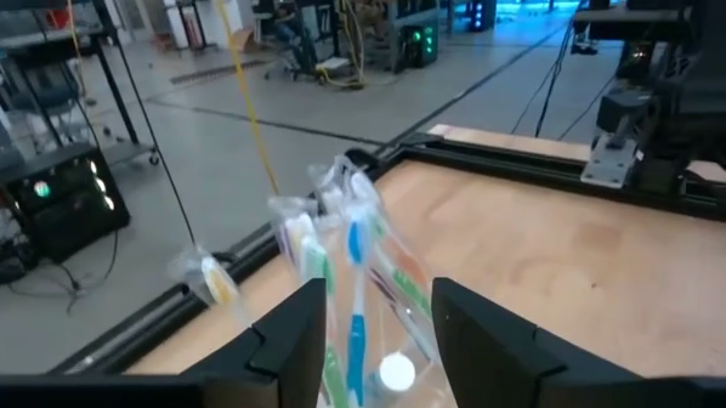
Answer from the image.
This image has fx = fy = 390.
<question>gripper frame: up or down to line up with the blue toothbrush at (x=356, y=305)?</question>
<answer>down</answer>
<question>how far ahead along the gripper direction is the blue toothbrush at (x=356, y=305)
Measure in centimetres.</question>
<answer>about 11.1 cm</answer>
